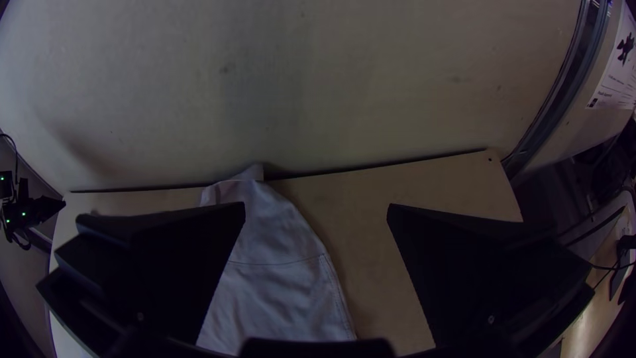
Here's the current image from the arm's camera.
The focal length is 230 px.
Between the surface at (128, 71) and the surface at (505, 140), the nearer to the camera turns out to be the surface at (128, 71).
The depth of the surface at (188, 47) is 18.0 cm.
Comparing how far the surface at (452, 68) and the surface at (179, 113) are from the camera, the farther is the surface at (179, 113).
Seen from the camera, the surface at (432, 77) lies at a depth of 22.2 cm.
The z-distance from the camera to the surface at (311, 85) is 22.8 cm.
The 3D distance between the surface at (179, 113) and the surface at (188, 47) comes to 9.8 cm.
